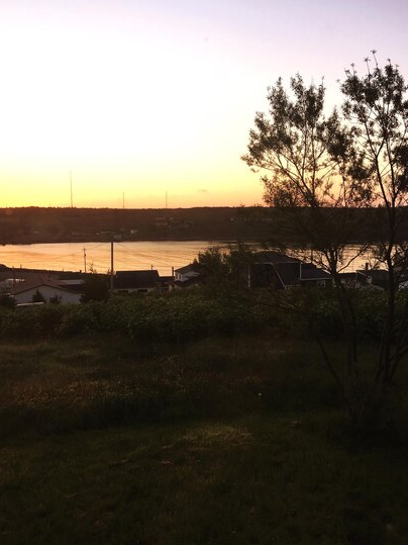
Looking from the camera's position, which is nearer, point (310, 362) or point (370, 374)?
point (370, 374)

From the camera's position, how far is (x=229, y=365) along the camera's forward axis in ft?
30.6

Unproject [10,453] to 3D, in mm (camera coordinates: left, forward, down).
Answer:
(2317, 5878, 2166)

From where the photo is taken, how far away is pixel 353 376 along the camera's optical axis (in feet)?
19.9

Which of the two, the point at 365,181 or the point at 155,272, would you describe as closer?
the point at 365,181

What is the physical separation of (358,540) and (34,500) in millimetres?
2947

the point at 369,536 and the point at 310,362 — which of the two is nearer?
the point at 369,536

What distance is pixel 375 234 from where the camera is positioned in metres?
6.01

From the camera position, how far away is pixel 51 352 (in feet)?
36.7

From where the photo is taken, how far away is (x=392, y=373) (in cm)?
631

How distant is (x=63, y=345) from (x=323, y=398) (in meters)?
6.77

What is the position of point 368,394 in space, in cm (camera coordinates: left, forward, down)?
(-200, 592, 149)

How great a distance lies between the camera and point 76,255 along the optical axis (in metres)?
76.5

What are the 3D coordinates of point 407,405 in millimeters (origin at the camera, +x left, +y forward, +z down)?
(-2660, 6358, 1742)

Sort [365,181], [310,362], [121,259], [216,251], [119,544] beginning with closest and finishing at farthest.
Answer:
[119,544] → [365,181] → [216,251] → [310,362] → [121,259]

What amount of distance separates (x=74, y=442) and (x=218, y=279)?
2827 millimetres

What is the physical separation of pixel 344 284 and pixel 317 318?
2.71 ft

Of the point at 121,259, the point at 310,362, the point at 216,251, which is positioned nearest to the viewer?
the point at 216,251

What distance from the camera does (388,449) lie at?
573 centimetres

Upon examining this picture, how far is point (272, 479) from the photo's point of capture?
503 centimetres

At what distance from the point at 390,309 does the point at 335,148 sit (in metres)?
2.16

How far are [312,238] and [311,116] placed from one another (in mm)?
1603

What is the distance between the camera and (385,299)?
11225 mm
